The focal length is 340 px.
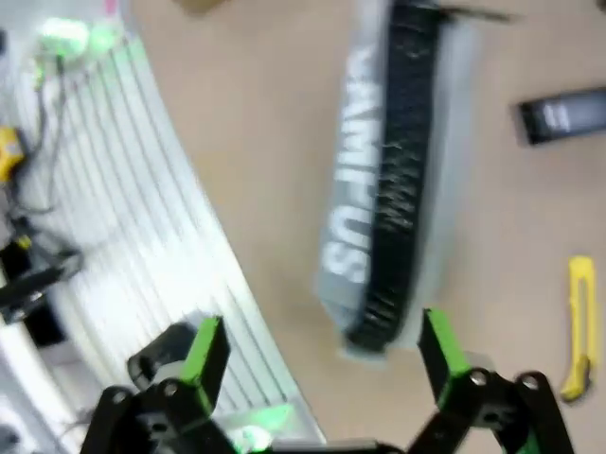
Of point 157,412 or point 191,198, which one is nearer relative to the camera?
point 157,412

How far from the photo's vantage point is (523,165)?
0.703ft

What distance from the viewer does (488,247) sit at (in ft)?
0.757

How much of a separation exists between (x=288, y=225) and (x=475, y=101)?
0.555 ft

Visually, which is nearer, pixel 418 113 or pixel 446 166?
pixel 418 113

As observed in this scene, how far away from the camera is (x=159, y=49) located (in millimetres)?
257

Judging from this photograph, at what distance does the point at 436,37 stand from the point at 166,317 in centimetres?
48.5

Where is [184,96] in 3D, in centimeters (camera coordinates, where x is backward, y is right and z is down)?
(-26.1, -9.9, -11.6)

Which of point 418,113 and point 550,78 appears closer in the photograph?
point 418,113

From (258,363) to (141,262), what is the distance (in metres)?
0.226

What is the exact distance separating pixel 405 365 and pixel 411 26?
24.6 centimetres

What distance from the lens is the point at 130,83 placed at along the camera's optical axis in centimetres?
42.2

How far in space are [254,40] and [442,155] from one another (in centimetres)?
16.9

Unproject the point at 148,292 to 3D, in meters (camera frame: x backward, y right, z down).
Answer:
(-0.479, -0.232, 0.088)

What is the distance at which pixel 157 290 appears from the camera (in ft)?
1.556

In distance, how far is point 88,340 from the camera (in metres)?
0.535

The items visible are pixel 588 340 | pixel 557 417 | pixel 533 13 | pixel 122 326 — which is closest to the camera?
pixel 557 417

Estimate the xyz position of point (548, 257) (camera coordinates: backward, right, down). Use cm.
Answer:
(-22.0, 19.1, 1.8)

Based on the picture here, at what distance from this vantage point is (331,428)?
0.291 m

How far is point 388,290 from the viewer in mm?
178

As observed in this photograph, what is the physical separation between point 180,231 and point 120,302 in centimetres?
17.8

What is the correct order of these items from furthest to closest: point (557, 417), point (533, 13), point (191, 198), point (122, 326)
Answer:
1. point (122, 326)
2. point (191, 198)
3. point (533, 13)
4. point (557, 417)

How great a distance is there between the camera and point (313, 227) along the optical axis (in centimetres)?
25.8
